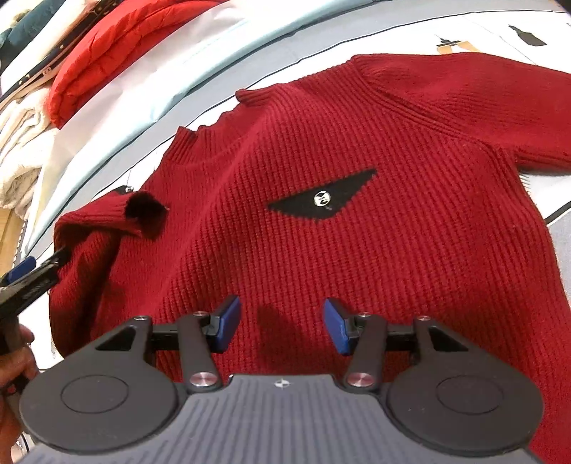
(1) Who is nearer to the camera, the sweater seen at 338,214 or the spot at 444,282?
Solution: spot at 444,282
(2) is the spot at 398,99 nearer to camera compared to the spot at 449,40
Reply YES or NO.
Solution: YES
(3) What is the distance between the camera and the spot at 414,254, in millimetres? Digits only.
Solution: 152
